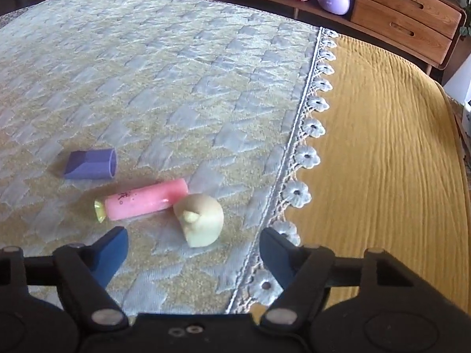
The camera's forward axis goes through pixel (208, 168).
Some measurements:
Write the position of the pink tube relative to the camera as x, y, z, in cm, using the axes x right, y up, z forward.
Answer: -2.1, -2.0, 17.8
